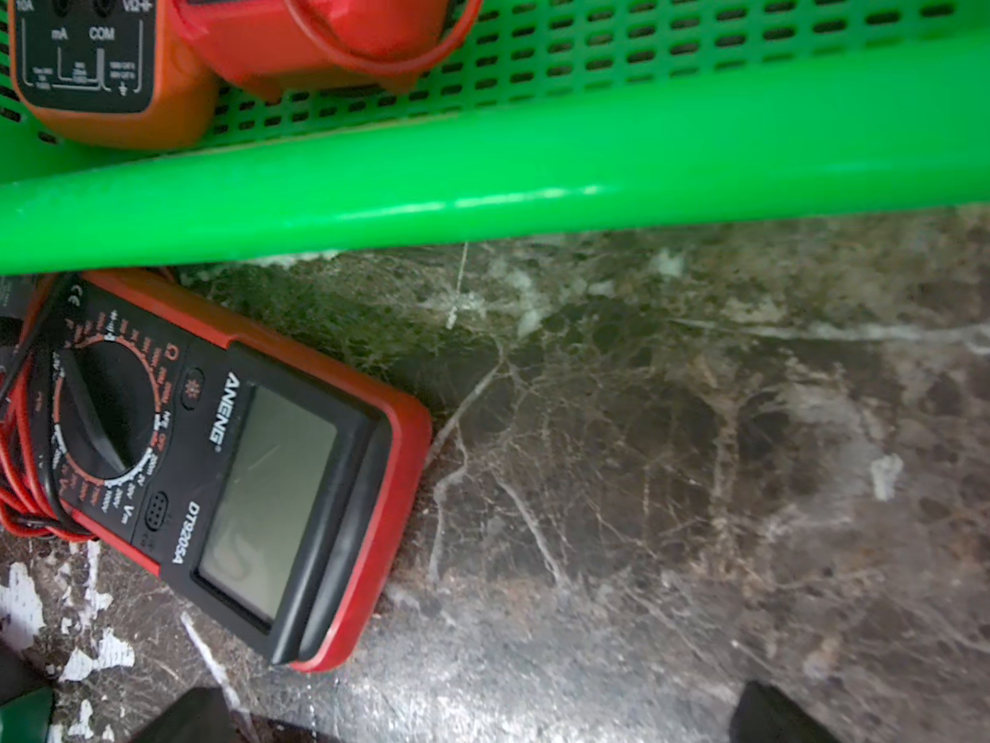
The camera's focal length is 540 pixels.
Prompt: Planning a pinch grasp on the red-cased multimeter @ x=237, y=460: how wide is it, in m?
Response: approx. 0.086 m

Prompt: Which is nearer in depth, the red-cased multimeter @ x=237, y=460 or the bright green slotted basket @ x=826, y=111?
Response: the bright green slotted basket

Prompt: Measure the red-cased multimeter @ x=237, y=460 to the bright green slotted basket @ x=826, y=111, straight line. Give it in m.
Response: approx. 0.163 m

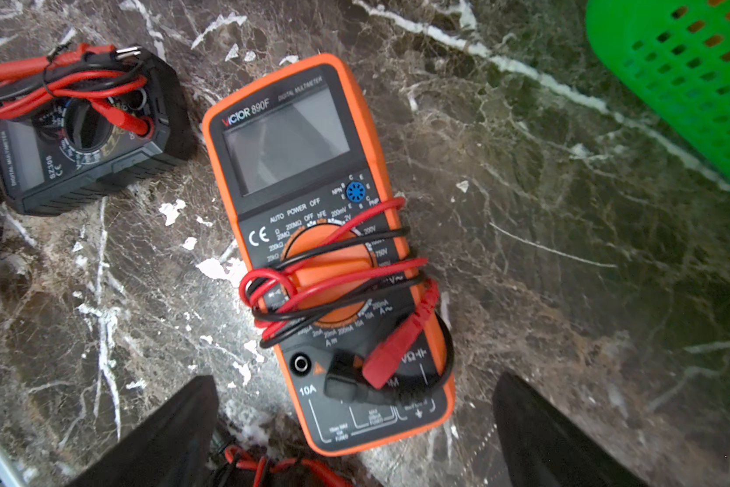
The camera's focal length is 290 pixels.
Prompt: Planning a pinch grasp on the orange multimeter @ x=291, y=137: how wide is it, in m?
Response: approx. 0.081 m

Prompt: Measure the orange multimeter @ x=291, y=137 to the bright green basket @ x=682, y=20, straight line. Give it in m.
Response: approx. 0.158 m

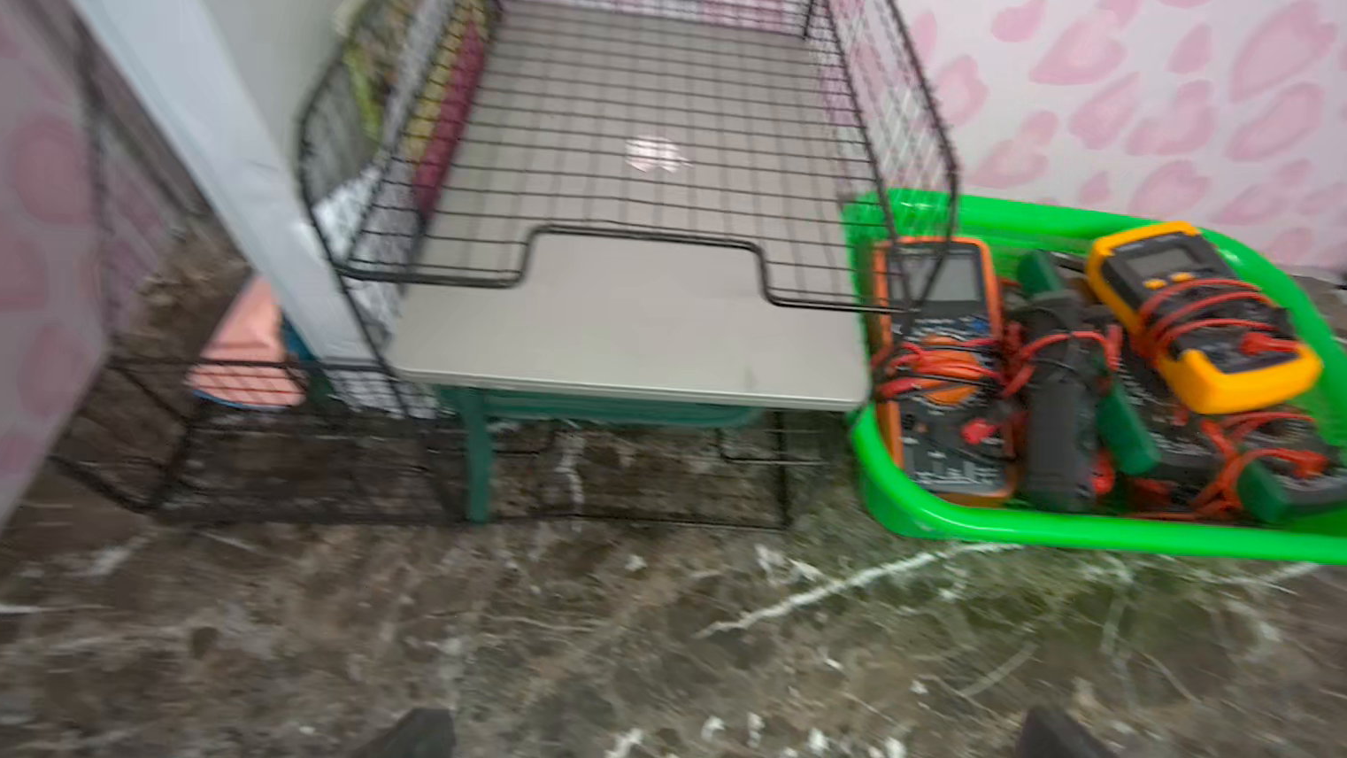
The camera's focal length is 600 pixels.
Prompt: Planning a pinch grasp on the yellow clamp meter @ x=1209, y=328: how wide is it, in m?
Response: approx. 0.074 m

